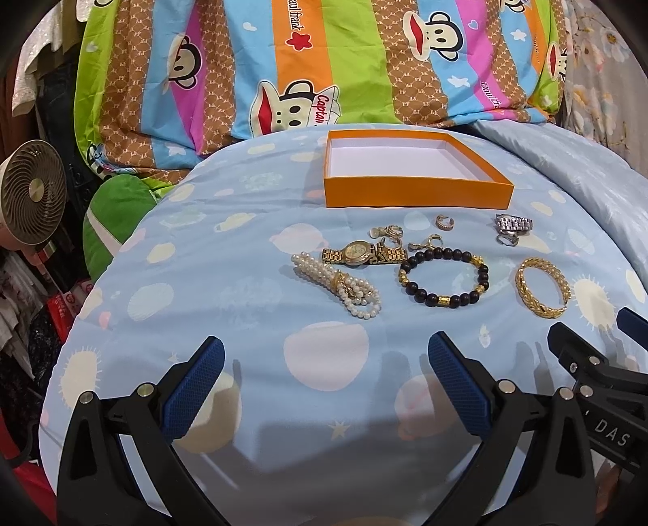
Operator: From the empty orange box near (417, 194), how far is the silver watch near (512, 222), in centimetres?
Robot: 10.1 cm or so.
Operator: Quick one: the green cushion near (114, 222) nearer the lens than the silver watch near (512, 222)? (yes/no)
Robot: no
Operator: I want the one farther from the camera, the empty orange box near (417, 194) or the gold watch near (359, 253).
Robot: That's the empty orange box.
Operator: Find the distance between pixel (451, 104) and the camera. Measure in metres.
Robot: Roughly 0.465 m from the viewpoint.
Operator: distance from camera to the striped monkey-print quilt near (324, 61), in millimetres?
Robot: Estimated at 457 mm.
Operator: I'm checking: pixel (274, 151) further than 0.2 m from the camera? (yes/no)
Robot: yes
